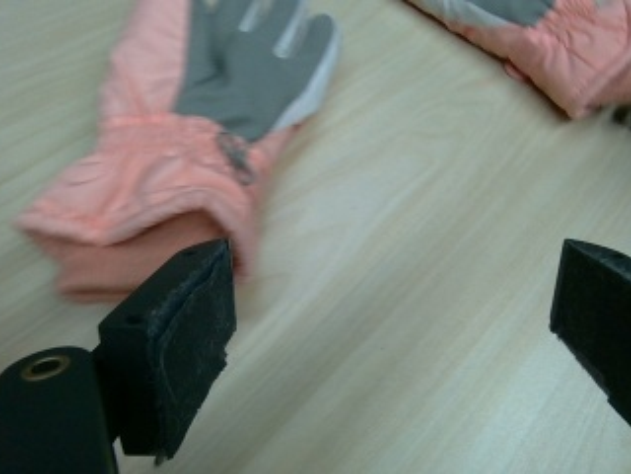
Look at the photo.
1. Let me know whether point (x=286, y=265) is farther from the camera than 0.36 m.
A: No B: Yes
A: No
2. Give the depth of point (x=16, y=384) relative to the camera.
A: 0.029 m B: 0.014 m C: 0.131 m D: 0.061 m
D: 0.061 m
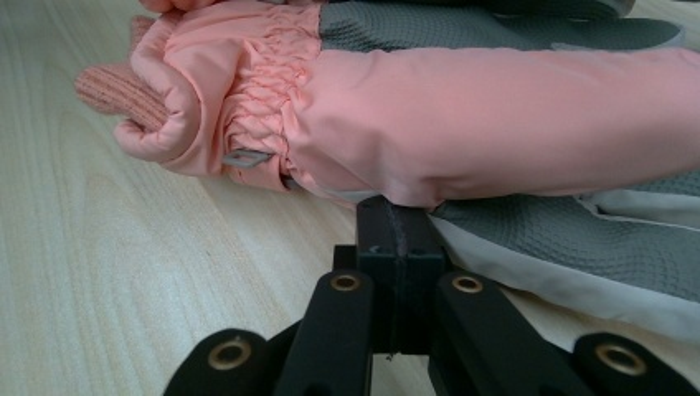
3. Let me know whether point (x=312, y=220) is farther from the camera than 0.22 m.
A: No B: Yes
A: No
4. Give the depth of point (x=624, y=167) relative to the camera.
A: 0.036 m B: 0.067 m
B: 0.067 m
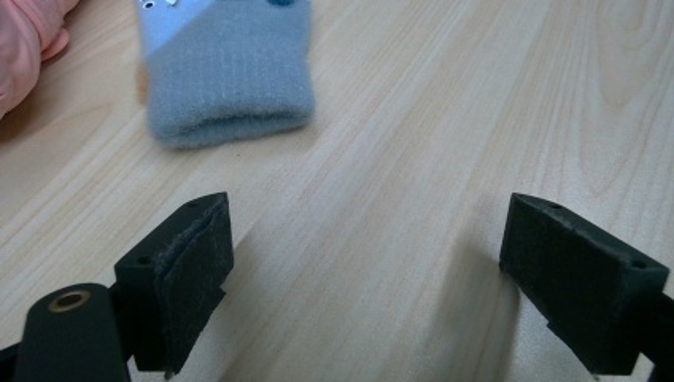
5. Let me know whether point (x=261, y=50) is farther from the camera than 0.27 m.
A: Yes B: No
B: No
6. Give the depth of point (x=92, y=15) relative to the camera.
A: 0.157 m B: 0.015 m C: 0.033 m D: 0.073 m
A: 0.157 m
